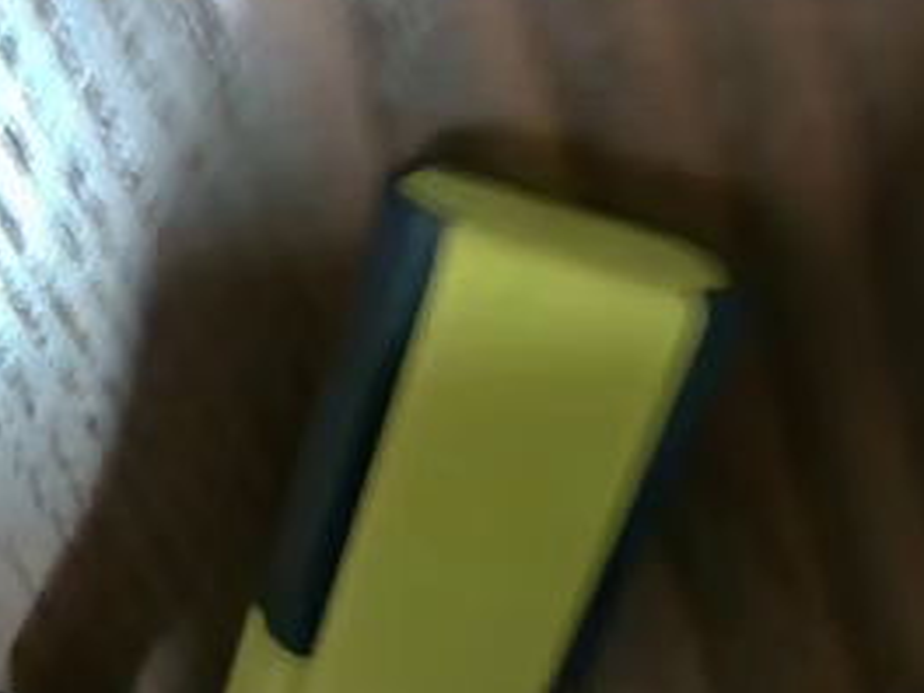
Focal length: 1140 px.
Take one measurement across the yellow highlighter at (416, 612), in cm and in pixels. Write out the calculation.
Real size ~ 2.2 cm
Opposite edges: (276, 566), (582, 667)
Apparent size = sqrt((582 - 276)**2 + (667 - 566)**2) = 322 px
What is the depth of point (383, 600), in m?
0.08
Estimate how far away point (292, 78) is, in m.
0.08
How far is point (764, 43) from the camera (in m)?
0.07
